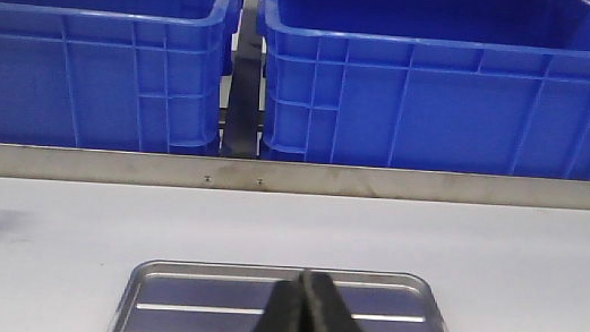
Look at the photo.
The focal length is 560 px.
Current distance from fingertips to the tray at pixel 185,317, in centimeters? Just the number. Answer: 31.0
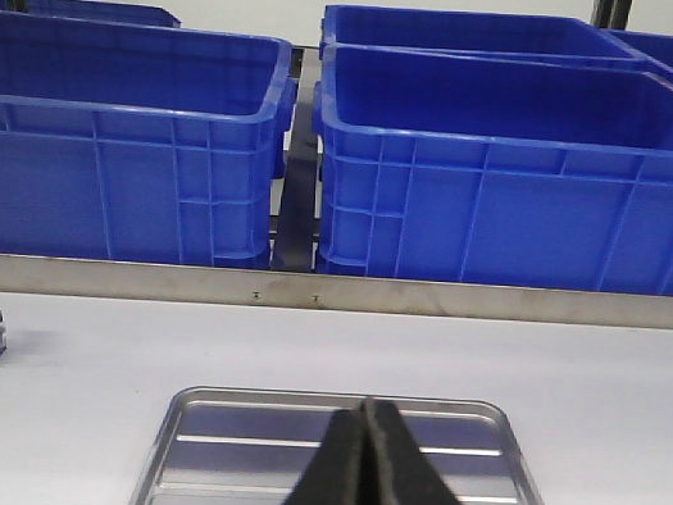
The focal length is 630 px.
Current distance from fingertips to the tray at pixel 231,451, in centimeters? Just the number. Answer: 31.2
